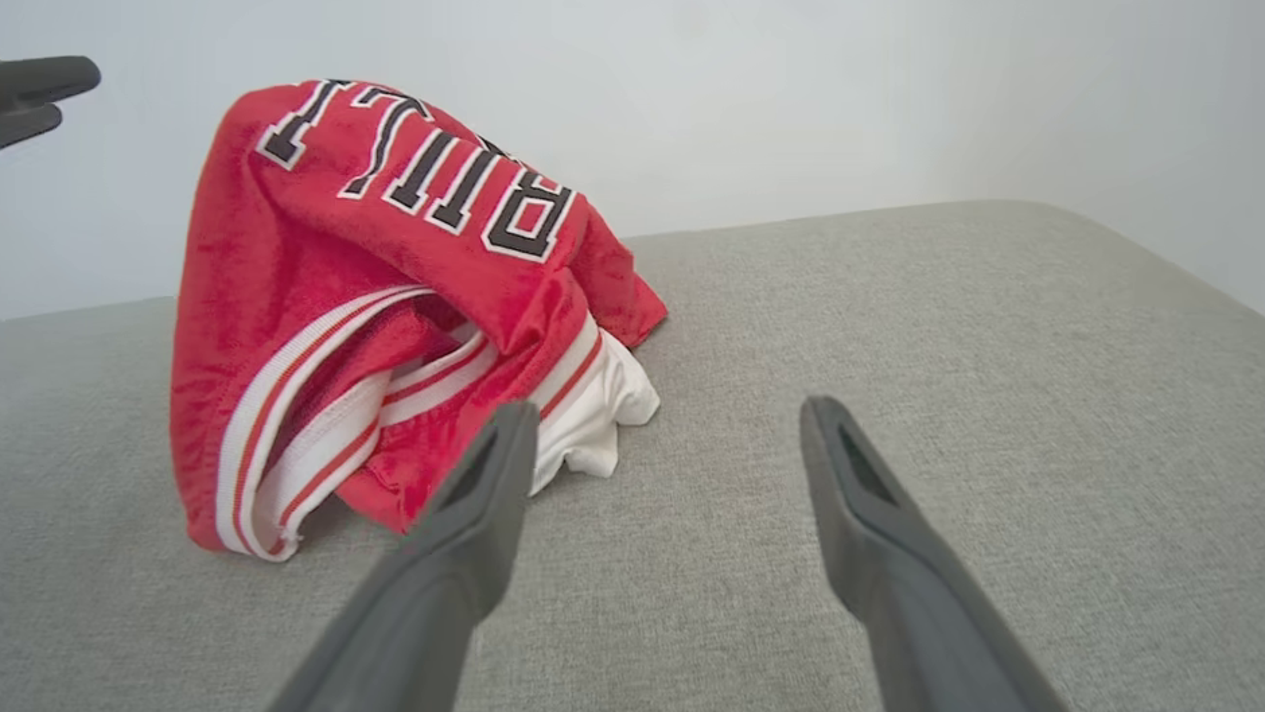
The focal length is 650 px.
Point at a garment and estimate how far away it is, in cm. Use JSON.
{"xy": [369, 298], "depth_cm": 23.8}
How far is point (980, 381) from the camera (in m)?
0.294
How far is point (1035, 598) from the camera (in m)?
0.206
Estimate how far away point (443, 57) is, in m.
0.584
